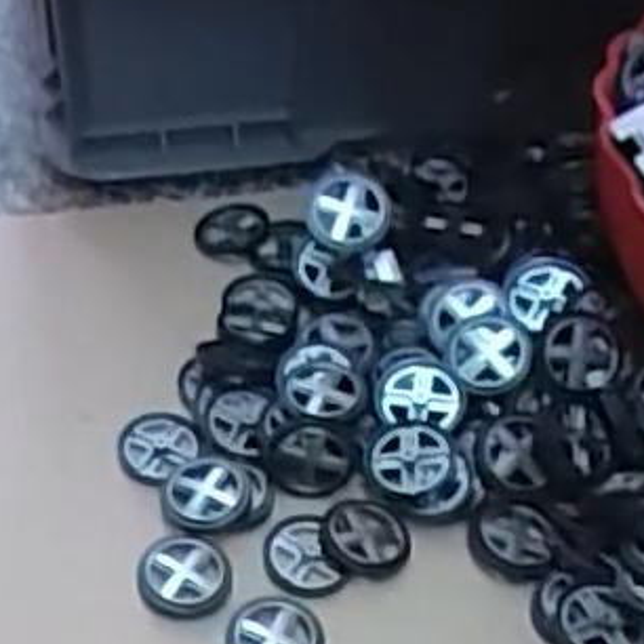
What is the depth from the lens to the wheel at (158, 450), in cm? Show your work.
Edges: (117, 450), (199, 450)
Real size across the line of sight: about 2.7 cm
Apparent size = 199 - 117 = 82 px
Focal length: about 1280 px
Depth = focal length * real size / apparent size = 1280 * 2.7 / 82 = 42.1 cm
